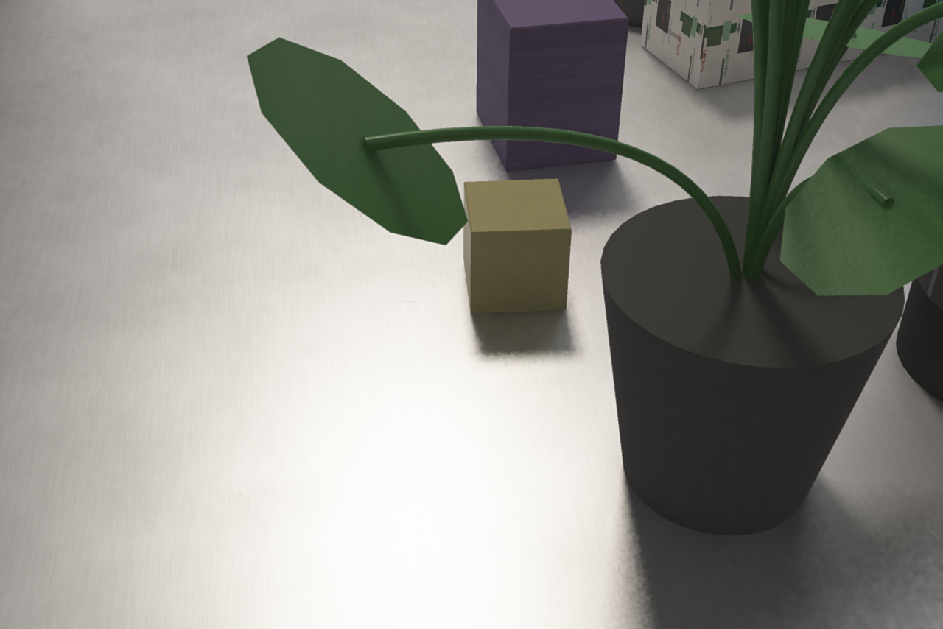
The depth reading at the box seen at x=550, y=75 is 24.2 inches.
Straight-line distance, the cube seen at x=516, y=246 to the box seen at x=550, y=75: 5.4 inches.
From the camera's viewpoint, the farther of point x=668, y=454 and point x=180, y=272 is point x=180, y=272.
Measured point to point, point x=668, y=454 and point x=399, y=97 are 14.6 inches apart.
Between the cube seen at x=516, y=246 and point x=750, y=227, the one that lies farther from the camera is the cube seen at x=516, y=246.
